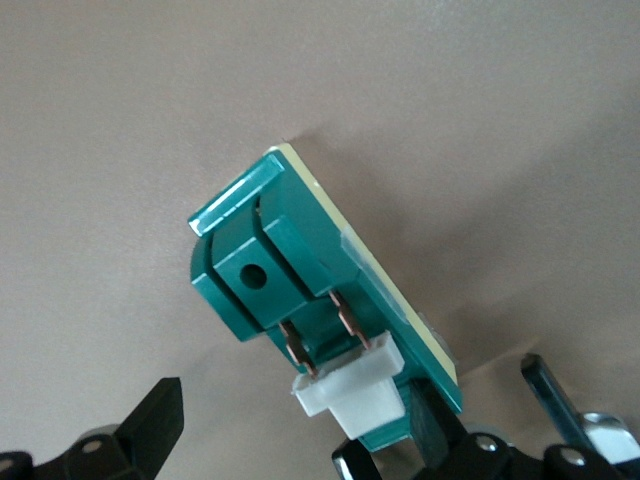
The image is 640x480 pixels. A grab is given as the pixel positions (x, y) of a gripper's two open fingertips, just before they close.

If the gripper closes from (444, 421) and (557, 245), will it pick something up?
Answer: No

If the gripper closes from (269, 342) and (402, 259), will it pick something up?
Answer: Yes

